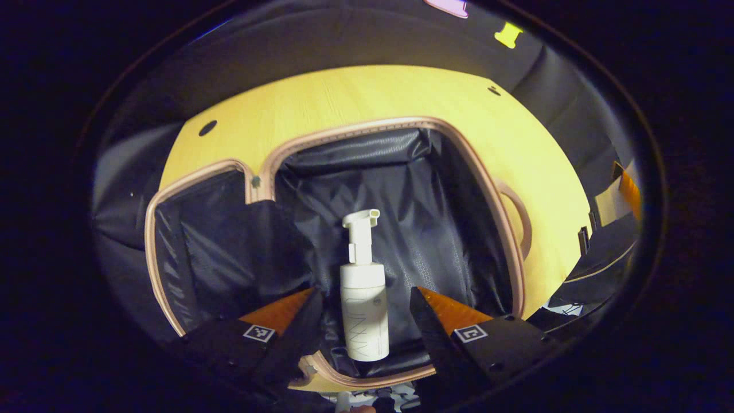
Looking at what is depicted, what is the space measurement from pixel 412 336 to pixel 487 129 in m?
0.439

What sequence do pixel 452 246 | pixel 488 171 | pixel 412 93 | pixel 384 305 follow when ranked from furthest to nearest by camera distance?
1. pixel 412 93
2. pixel 452 246
3. pixel 488 171
4. pixel 384 305

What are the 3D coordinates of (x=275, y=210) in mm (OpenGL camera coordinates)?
(-89, 0, -157)

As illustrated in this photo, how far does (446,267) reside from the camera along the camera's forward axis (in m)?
0.198

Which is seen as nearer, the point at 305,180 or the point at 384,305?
the point at 384,305

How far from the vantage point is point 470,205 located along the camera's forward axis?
0.186 meters

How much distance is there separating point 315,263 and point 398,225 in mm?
104

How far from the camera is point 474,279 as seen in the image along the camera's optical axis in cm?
18.5

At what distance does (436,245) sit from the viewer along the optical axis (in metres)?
0.205

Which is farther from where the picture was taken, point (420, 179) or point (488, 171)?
point (420, 179)

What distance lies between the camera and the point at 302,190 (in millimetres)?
211

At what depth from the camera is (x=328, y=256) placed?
195 millimetres

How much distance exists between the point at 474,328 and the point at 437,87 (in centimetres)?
50.6

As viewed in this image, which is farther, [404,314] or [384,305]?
[404,314]

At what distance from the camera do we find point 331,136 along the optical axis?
0.587 feet

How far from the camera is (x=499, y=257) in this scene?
151mm

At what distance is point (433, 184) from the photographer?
22.8cm

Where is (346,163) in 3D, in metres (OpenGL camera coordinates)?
(-0.028, 0.060, -0.204)

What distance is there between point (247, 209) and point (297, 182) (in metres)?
0.074

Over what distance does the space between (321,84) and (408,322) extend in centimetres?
50.7

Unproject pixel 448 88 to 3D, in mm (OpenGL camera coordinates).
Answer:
(199, 356, -343)

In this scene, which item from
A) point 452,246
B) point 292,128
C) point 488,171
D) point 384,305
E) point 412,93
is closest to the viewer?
point 384,305

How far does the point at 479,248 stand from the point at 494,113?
1.355 ft
